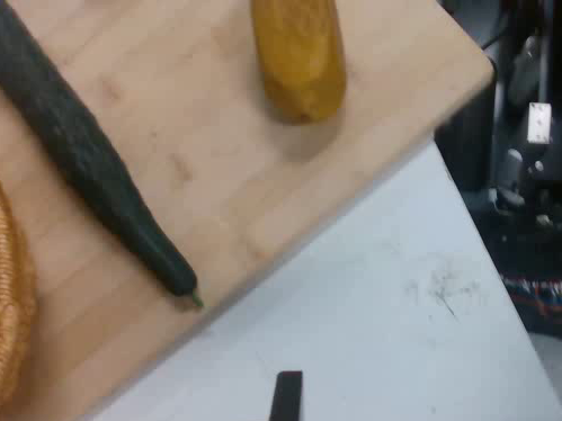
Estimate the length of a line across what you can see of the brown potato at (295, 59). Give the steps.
Physical size ≈ 4.7 cm
Edges: (259, 64), (342, 54)
Apparent size = √((342 - 259)² + (64 - 54)²) = 84 px
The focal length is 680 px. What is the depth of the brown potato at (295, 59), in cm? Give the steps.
Distance = focal length × physical size / apparent size = 680 × 4.7 / 84 = 38.0 cm
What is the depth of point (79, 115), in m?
0.407
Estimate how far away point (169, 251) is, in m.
0.407
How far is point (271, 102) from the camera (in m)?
0.432
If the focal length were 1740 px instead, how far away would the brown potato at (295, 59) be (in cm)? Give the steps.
Distance = focal length × physical size / apparent size = 1740 × 4.7 / 84 = 97.4 cm
